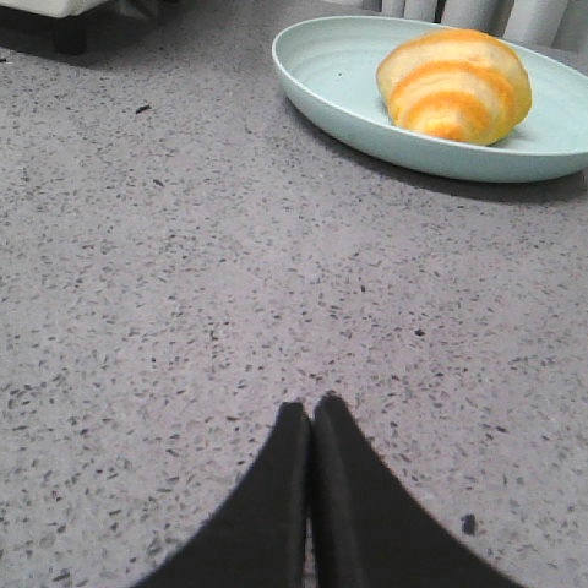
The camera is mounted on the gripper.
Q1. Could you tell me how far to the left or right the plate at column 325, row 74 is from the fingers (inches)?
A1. 0.3 inches right or so.

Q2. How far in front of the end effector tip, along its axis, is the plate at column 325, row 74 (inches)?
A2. 11.8 inches from the fingertips.

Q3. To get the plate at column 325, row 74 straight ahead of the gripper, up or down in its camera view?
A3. Shift up.

